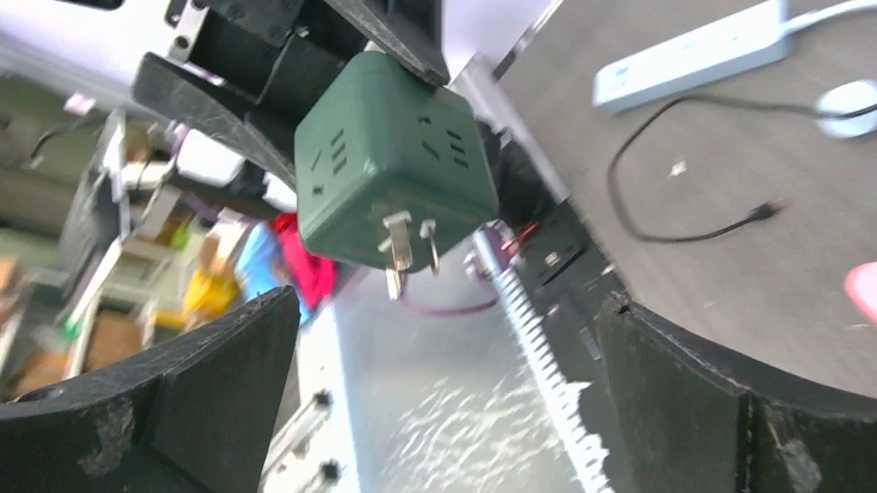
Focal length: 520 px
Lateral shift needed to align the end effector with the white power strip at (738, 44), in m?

right by 0.239 metres

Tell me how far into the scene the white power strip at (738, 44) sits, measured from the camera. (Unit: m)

roughly 0.425 metres

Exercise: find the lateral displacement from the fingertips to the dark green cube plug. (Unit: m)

left by 0.017 metres

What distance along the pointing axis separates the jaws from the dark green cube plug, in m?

roughly 0.039 metres

